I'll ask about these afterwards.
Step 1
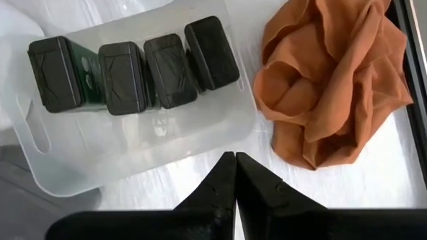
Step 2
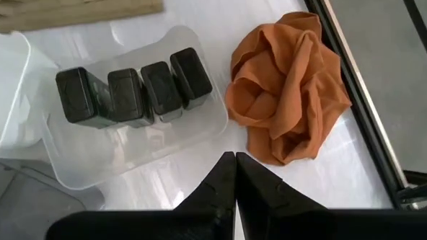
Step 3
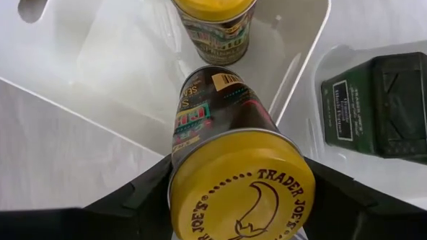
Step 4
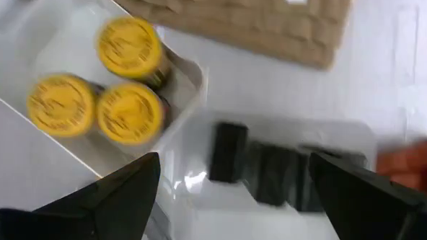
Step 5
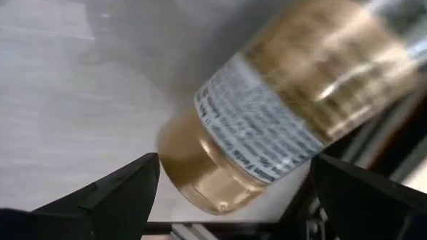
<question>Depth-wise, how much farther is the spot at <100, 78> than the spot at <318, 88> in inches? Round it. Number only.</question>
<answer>2</answer>
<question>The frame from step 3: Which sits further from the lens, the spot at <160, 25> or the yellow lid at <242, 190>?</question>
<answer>spot at <160, 25></answer>
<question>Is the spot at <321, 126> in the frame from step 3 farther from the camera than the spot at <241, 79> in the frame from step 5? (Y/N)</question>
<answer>Y</answer>
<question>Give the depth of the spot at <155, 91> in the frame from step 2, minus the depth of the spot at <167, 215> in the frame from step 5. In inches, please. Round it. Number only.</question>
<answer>2</answer>
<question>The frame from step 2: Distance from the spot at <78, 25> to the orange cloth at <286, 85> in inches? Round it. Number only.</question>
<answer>12</answer>
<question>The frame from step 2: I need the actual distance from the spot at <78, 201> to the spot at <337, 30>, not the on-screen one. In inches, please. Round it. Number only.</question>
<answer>18</answer>
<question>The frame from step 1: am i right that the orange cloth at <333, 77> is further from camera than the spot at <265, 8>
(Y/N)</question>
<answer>N</answer>
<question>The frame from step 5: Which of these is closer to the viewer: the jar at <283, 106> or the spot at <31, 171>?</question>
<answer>jar at <283, 106></answer>
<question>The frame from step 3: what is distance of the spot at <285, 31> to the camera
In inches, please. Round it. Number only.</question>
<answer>8</answer>
